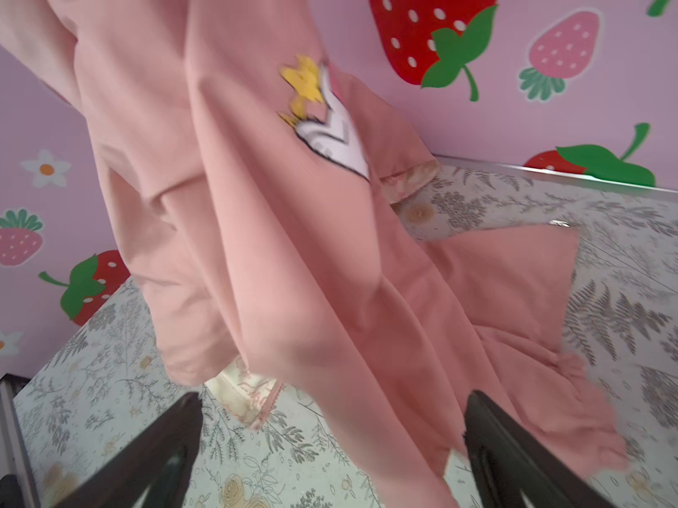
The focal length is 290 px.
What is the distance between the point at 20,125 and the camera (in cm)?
45.2

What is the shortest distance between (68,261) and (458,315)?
70.6 centimetres

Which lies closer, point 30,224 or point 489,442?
point 489,442

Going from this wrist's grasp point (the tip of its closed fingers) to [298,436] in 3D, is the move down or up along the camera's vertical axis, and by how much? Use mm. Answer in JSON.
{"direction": "down", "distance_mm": 145}

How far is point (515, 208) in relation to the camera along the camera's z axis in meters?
0.402

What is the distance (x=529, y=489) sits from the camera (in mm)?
67

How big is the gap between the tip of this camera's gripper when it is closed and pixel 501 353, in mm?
260

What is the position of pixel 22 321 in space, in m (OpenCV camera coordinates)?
(-0.594, 0.119, 0.525)

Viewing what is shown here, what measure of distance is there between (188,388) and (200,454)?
0.086m

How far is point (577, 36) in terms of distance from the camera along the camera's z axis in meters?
0.317

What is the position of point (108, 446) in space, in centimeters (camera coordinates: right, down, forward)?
(-31.8, 24.8, 39.0)

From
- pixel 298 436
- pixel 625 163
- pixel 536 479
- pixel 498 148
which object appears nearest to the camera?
pixel 536 479

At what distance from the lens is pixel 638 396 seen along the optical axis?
26.2 cm

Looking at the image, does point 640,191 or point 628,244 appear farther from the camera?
point 640,191

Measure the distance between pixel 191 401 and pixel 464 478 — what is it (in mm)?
281

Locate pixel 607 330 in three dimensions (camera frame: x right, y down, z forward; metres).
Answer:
(0.271, 0.072, 0.295)

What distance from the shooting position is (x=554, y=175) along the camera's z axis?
42.8cm

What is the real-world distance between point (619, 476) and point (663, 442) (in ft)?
0.153

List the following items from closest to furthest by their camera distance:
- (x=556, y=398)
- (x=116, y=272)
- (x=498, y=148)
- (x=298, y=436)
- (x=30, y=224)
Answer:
1. (x=556, y=398)
2. (x=298, y=436)
3. (x=498, y=148)
4. (x=30, y=224)
5. (x=116, y=272)

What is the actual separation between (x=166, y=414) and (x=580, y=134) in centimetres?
51.3

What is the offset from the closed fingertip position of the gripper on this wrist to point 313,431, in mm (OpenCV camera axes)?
(-26, 139, 230)

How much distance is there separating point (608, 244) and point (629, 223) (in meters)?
0.039

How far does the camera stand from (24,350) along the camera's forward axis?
54.0 centimetres

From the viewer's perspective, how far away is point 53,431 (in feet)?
1.416

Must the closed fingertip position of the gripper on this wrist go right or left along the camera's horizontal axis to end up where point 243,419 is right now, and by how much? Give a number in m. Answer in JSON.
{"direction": "left", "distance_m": 0.112}

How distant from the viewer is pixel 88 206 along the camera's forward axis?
551 mm

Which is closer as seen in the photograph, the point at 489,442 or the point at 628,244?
the point at 489,442
